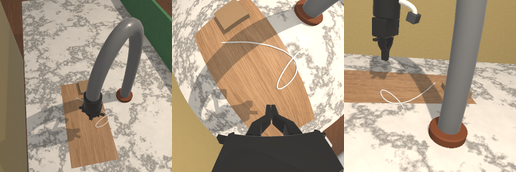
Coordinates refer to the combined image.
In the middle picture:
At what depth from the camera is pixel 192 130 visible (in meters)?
0.334

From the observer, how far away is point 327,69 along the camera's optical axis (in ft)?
0.615

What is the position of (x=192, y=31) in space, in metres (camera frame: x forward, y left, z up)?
(0.191, 0.238, 0.191)

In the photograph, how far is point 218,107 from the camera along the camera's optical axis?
249 millimetres

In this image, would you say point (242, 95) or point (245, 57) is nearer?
point (245, 57)

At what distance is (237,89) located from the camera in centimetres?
22.6

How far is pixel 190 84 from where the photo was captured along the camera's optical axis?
0.785ft

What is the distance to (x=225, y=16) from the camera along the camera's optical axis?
158 millimetres

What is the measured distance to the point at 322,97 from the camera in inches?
8.29

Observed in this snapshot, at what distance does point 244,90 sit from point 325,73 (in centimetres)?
24.5

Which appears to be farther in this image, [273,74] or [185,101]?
[185,101]

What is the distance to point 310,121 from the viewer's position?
0.771 ft

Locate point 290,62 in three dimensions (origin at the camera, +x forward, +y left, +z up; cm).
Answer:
(19.7, -8.1, 5.9)

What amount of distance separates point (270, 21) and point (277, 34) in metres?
0.042

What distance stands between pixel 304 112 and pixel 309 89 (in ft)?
0.255

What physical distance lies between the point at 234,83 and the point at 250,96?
0.058 metres

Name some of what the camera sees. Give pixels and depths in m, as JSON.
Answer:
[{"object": "box", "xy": [231, 15], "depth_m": 0.156}]

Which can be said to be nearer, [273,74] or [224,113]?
[273,74]
